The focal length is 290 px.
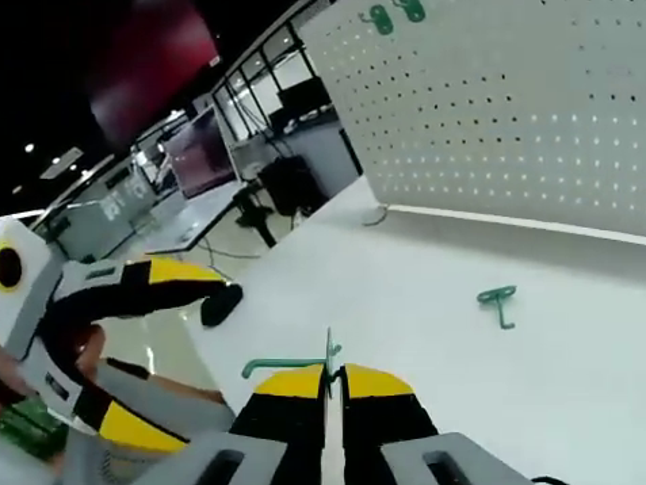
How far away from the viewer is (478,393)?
198mm

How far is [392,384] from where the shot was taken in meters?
0.087

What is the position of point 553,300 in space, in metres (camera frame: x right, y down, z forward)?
(0.238, 0.063, 0.223)

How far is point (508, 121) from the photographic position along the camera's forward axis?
26.0 centimetres

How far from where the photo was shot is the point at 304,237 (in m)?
0.602

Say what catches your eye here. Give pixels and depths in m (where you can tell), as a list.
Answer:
- mounted hooks (385,18): 0.276 m
- pegboard (573,102)
- green hook (281,363)

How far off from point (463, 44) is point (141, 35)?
0.742 m

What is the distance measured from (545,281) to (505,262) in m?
0.061

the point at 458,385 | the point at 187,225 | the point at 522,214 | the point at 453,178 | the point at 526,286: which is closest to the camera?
the point at 458,385

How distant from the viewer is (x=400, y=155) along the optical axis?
0.429m

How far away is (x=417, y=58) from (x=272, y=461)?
39.1cm

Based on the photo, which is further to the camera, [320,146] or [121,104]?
[320,146]

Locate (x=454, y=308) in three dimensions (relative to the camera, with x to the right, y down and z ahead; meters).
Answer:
(0.145, 0.074, 0.290)

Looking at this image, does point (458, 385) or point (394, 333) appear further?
point (394, 333)

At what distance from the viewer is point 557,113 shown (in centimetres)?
20.5

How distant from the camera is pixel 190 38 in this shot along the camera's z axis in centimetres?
46.5

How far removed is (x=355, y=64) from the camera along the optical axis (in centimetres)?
36.4

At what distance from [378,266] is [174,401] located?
333mm
